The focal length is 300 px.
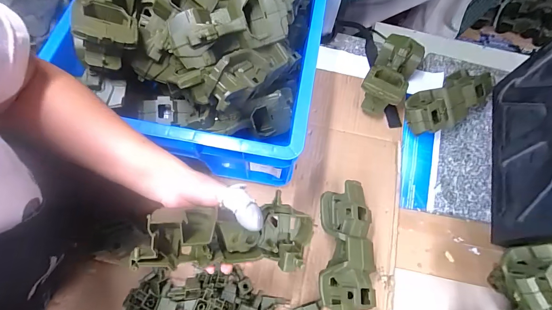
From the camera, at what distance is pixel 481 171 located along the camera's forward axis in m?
0.561

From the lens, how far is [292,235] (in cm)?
36.4

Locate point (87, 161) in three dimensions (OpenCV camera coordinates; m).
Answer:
(-0.198, 0.007, 0.314)

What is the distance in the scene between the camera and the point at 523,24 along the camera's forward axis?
4.134 feet

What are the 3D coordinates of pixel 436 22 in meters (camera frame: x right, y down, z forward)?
(0.572, -0.473, 1.064)

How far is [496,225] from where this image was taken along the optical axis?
51.0 cm

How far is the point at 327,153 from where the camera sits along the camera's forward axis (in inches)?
21.92

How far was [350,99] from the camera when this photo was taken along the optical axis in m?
0.603

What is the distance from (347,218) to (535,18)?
141.4 centimetres

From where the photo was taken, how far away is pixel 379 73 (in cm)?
56.2

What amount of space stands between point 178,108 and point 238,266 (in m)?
0.280

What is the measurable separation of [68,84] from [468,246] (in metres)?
0.620

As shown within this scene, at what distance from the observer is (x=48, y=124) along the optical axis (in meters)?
0.303

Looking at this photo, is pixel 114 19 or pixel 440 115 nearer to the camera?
pixel 114 19

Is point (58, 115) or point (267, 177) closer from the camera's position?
point (58, 115)

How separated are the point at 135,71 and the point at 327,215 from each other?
370 mm

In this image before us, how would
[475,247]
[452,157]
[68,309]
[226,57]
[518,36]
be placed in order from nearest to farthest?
[226,57] < [68,309] < [475,247] < [452,157] < [518,36]

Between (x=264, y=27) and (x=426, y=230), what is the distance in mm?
429

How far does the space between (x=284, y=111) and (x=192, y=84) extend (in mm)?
146

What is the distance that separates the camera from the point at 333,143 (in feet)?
1.858

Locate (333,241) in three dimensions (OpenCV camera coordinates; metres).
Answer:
(0.094, 0.143, 0.490)

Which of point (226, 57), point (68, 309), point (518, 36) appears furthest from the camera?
point (518, 36)

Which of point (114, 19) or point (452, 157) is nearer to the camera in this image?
point (114, 19)
